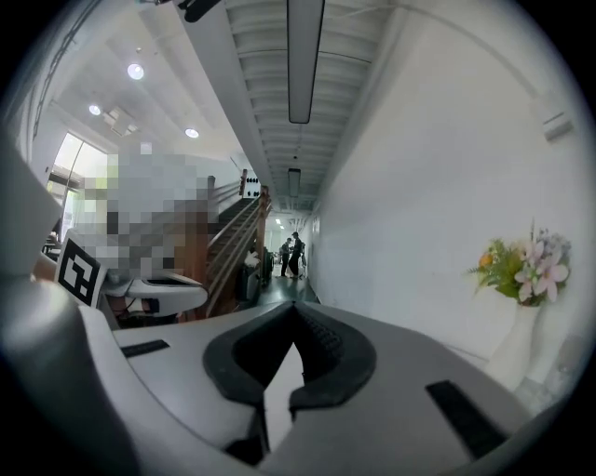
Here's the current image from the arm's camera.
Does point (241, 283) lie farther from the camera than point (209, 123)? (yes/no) no
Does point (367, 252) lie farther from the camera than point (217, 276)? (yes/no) no
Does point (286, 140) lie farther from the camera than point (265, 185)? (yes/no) no
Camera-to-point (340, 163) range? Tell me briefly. Depth: 1.80 m.
